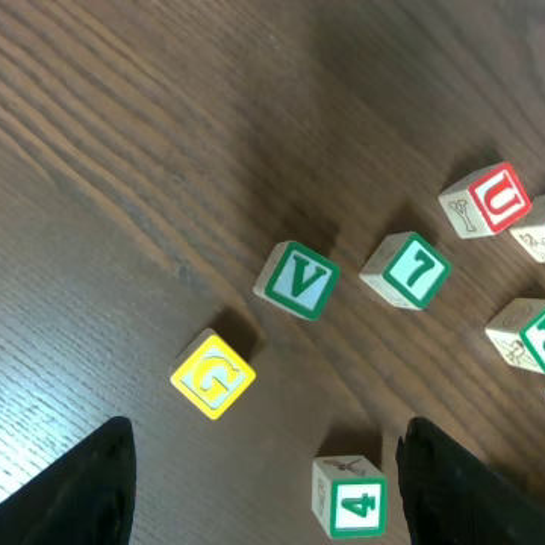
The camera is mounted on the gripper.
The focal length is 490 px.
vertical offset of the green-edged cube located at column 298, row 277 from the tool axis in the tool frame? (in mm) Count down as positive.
35
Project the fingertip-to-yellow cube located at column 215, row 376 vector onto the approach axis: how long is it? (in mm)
115
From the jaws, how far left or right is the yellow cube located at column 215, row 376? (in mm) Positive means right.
-22
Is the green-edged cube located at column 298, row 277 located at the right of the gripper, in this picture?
yes
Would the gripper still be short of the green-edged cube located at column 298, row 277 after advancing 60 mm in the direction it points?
yes
